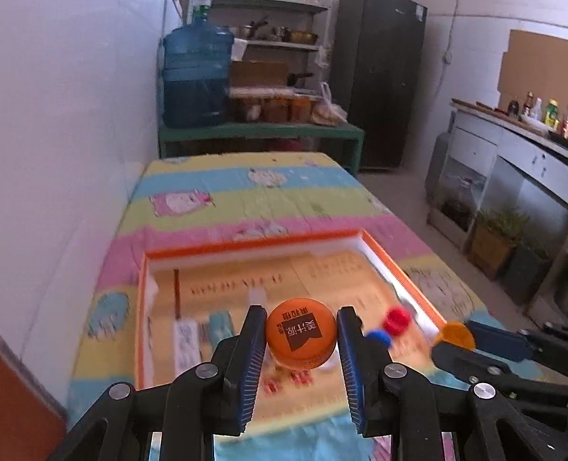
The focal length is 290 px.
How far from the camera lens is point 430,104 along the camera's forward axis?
81.06 inches

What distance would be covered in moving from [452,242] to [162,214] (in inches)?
59.36

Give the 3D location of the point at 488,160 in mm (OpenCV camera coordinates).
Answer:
(983, -348, 1150)

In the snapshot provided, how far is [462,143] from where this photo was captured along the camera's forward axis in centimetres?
130.3

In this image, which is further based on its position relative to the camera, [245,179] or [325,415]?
[245,179]

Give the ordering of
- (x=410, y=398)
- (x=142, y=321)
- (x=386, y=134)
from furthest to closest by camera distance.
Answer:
1. (x=386, y=134)
2. (x=142, y=321)
3. (x=410, y=398)

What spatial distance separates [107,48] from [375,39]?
6.539ft

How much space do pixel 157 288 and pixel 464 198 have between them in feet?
5.343

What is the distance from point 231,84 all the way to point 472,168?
1220 millimetres

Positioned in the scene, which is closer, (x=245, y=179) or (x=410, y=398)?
(x=410, y=398)

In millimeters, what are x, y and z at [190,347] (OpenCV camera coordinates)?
(-88, 107, 249)

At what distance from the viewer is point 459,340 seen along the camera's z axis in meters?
0.167

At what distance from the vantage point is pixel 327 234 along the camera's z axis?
0.408 m

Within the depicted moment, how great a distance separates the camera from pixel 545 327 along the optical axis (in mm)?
138

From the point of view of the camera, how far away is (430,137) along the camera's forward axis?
2.123 metres

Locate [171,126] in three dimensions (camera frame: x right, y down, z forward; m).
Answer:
(-0.425, -0.389, 1.008)

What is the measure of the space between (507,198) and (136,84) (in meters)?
1.708

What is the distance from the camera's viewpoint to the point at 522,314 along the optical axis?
98.4 centimetres

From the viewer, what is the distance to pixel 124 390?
64 mm

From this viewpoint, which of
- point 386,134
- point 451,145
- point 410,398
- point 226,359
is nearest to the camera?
point 410,398

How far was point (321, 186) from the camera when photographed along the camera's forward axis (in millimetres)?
633

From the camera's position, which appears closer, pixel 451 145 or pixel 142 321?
pixel 142 321

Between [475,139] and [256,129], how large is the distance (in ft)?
3.505
